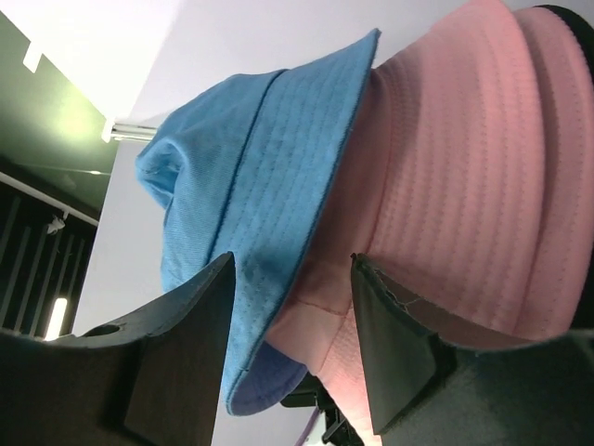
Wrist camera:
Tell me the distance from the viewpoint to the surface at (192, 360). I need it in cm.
8.6 cm
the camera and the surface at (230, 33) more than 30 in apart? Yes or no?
No
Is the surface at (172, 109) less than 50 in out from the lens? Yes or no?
Yes
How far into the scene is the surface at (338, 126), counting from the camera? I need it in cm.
14.4 cm
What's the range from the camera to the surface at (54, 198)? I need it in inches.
85.1 in
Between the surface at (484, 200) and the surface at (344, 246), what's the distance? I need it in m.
0.057 m
